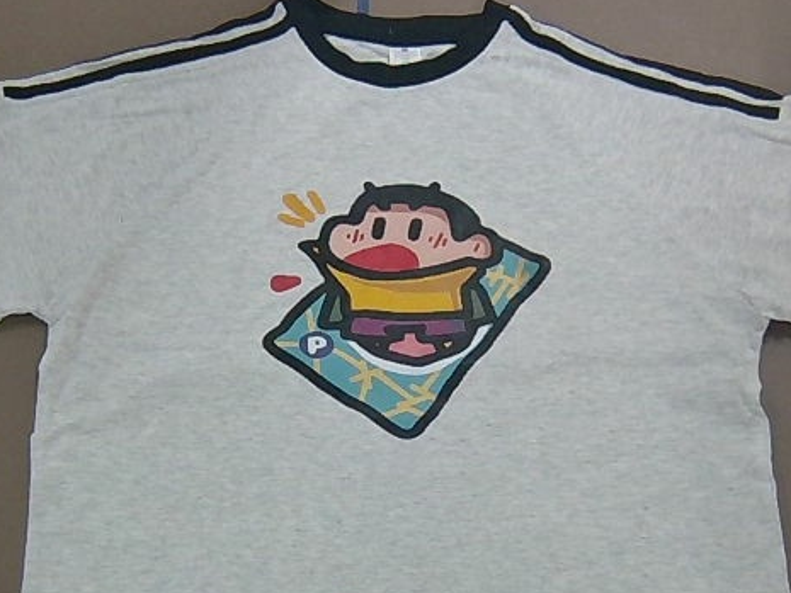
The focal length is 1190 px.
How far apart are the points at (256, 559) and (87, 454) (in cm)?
14.6
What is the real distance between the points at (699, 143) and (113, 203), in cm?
46.6
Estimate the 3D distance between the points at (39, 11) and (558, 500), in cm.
59.6
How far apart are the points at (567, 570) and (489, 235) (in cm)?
27.2
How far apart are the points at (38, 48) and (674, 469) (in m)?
0.62
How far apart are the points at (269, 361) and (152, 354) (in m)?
0.09
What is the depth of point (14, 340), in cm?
89.0
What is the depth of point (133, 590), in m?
0.82
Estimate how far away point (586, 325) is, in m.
0.89
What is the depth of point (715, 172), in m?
0.94
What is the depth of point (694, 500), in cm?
84.9
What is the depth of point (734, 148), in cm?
94.3
